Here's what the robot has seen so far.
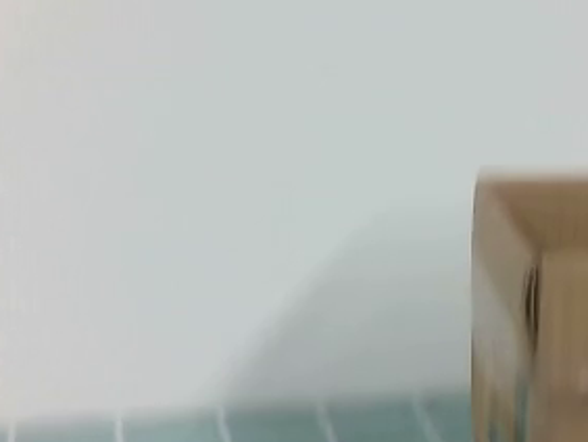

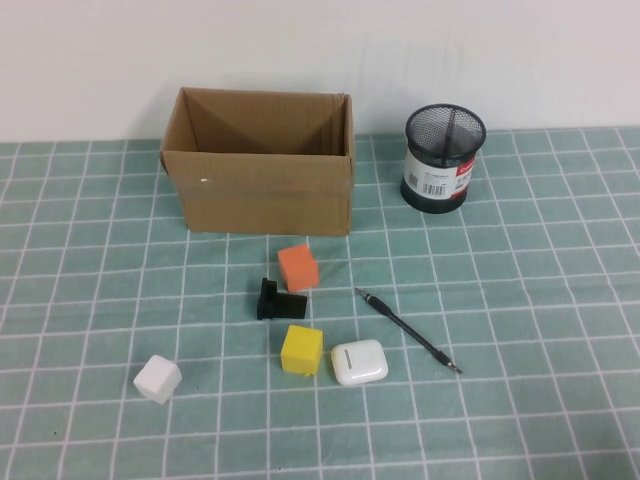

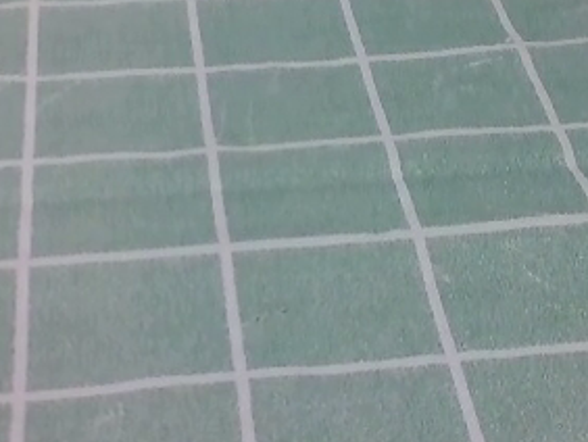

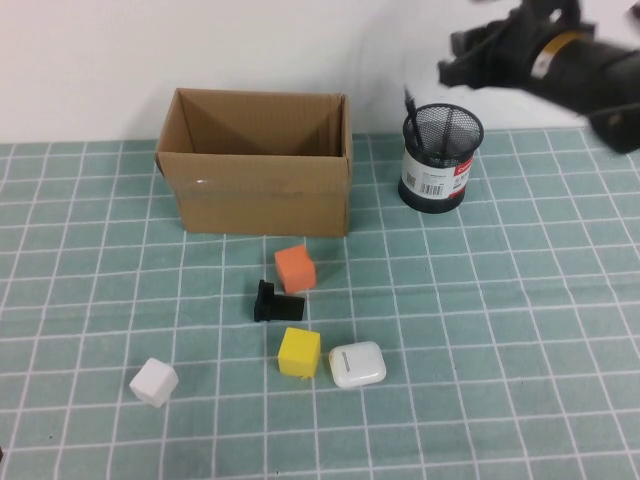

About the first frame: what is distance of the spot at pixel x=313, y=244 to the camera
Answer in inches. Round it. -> Approx. 24 inches
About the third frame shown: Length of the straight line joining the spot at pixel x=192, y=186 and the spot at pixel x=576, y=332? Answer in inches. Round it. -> Approx. 4 inches
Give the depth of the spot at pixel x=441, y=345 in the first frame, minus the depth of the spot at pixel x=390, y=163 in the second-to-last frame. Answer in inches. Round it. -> 11 inches
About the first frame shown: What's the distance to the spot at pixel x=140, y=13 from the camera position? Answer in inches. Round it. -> Approx. 22 inches
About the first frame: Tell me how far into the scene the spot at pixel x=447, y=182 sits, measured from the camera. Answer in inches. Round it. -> Approx. 24 inches
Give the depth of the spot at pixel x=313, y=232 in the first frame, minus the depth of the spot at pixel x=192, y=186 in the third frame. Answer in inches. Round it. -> 11 inches
